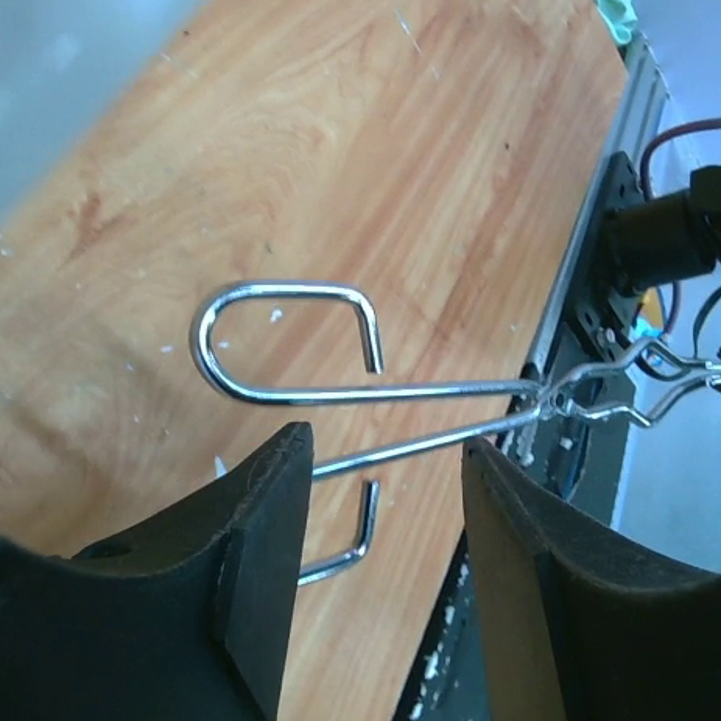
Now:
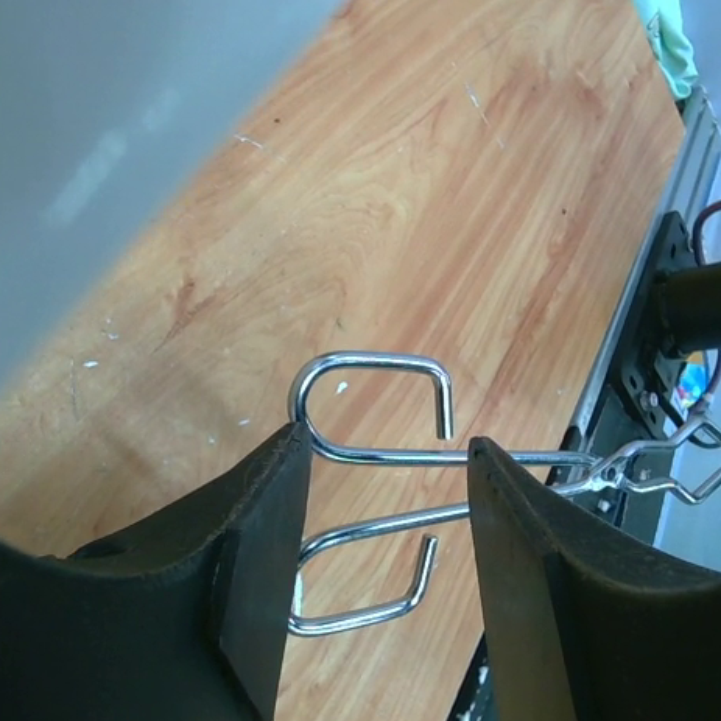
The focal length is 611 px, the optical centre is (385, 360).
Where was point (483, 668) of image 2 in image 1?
[449, 609]
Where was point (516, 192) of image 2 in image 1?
[455, 123]
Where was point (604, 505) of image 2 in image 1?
[567, 443]
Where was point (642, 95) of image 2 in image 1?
[581, 36]
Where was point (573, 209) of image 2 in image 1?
[517, 144]
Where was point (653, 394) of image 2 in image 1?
[609, 331]
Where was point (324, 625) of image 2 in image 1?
hidden
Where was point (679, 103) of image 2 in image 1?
[621, 49]
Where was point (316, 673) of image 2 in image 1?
hidden
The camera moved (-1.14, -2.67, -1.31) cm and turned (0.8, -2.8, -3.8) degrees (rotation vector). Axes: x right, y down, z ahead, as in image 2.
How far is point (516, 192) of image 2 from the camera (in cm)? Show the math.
In image 1: (455, 123)
Lens distortion: small
Without the rotation = (455, 123) rotated by (-0.8, 2.8, 3.8) degrees = (500, 137)
Disparity in y = 137 - 192 = -55 px
Pixels from centre = 137 - 360 = -223 px
Depth = (focal length * move down - pixels from centre * move ahead) / disparity = (611 * (-2.67) - (-223) * (-1.31)) / (-55) = (-1631.37 - 292.13) / (-55) = -1923.5 / (-55) = 35.0 cm
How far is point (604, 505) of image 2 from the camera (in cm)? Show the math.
In image 1: (567, 443)
Lens distortion: small
Without the rotation = (567, 443) rotated by (-0.8, 2.8, 3.8) degrees = (594, 466)
Disparity in y = 466 - 505 = -39 px
Pixels from centre = 466 - 360 = 106 px
Depth = (focal length * move down - pixels from centre * move ahead) / disparity = (611 * (-2.67) - 106 * (-1.31)) / (-39) = (-1631.37 - (-138.86)) / (-39) = -1492.51 / (-39) = 38.3 cm
